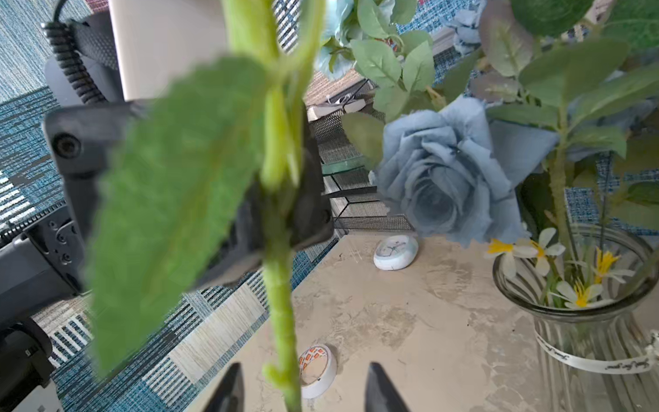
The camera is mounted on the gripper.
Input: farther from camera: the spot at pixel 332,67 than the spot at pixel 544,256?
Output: yes
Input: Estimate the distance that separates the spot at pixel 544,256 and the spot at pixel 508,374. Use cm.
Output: about 26.2 cm
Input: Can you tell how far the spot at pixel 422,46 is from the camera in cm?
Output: about 26.5 cm
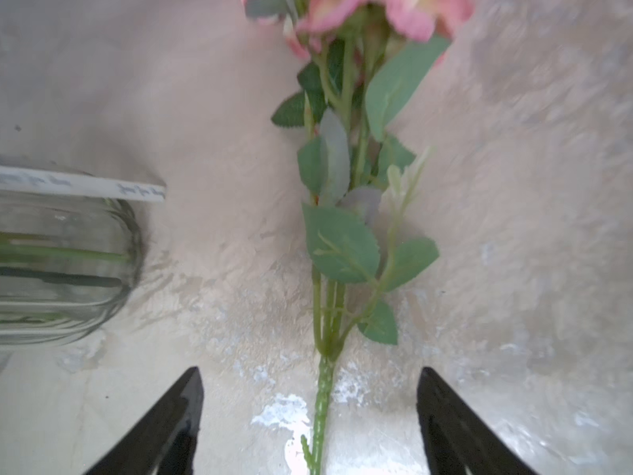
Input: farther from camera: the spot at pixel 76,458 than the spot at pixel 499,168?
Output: yes
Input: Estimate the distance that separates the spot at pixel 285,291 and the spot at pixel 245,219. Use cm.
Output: about 4.9 cm
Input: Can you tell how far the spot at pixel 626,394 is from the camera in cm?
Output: about 11.3 cm
